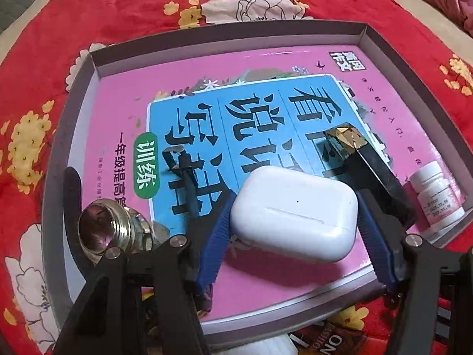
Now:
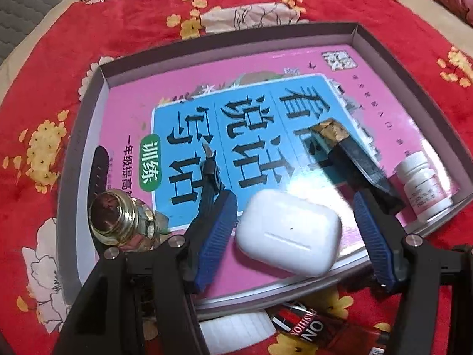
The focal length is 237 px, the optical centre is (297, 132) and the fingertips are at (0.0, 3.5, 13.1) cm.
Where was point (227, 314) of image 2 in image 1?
[237, 344]
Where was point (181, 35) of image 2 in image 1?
[180, 24]
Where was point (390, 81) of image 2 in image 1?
[400, 86]
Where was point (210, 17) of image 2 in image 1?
[211, 7]
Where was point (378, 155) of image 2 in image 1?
[391, 163]
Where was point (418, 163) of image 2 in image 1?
[434, 173]
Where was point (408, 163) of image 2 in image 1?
[423, 172]
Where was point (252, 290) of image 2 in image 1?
[263, 308]
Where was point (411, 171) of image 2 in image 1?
[426, 180]
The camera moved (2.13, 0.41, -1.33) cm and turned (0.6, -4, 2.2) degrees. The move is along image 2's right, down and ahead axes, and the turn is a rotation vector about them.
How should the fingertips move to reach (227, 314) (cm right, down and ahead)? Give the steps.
Match in image 1: (237, 344)
Lens distortion: too large to triangulate
Depth by eye ≈ 8.3 cm
Right of the camera ≈ -3.2 cm
Down from the camera ≈ 8.4 cm
Offset = (right, down, depth) − fingertips = (-3.2, 8.4, 8.3) − (0.0, 3.5, 13.1) = (-3.2, 4.9, -4.8) cm
Would closing now pinch that exact spot? no
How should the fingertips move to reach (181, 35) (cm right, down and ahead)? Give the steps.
Match in image 1: (180, 24)
Lens distortion: too large to triangulate
Depth by eye ≈ 26.2 cm
Right of the camera ≈ -14.9 cm
Down from the camera ≈ -12.5 cm
Offset = (right, down, depth) − fingertips = (-14.9, -12.5, 26.2) − (0.0, 3.5, 13.1) = (-14.9, -16.0, 13.1) cm
Would closing now pinch that exact spot? no
